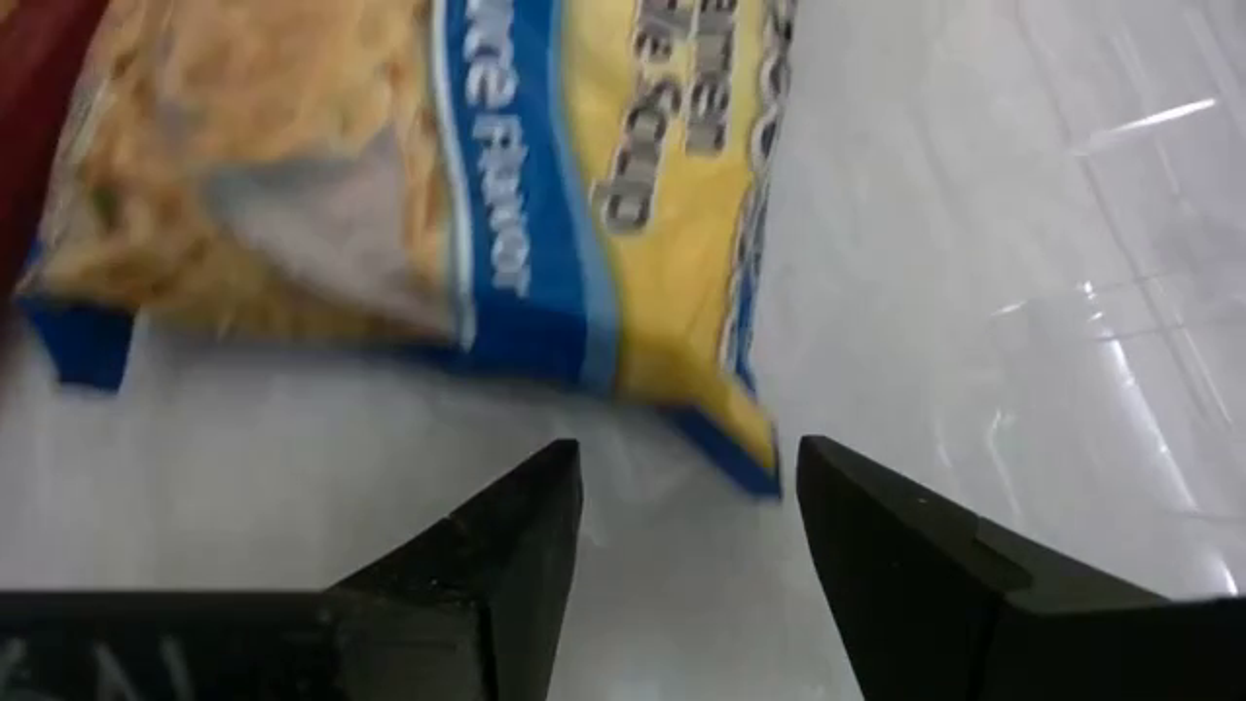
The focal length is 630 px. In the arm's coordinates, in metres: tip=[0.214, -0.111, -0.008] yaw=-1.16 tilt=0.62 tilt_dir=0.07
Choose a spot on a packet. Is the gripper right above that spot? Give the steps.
Packet: at (452, 178)
Spot straight below the gripper: (686, 461)
Gap right in the image ≈ -0.039 m
Gap up in the image ≈ 0.032 m
Image right, in the arm's axes = (cos(yaw), sin(yaw)) = (cos(-1.16), sin(-1.16)) = (0.399, -0.917)
Image up, in the arm's axes = (-sin(yaw), cos(yaw)) = (0.917, 0.399)
Move = gap right × image right + gap up × image up = -0.039 × (0.399, -0.917) + 0.032 × (0.917, 0.399) = (0.014, 0.049) m
Target = tip + move = (0.214, -0.111) + (0.014, 0.049) = (0.228, -0.062) m
Distance to move = √(0.014² + 0.049²) = 0.051 m
Lined up (within 0.02 m)? 0.051 ≥ 0.02, so no
